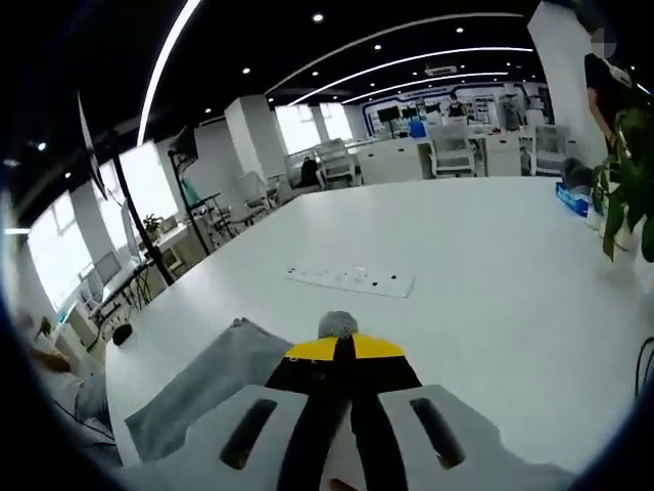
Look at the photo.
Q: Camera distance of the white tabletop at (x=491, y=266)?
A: approx. 0.9 feet
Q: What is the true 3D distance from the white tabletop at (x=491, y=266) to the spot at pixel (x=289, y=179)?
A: approx. 9.8 feet
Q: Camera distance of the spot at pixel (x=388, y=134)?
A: approx. 17.5 feet
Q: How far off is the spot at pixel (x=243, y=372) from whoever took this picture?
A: approx. 0.8 feet
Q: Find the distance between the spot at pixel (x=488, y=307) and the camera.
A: approx. 0.7 feet
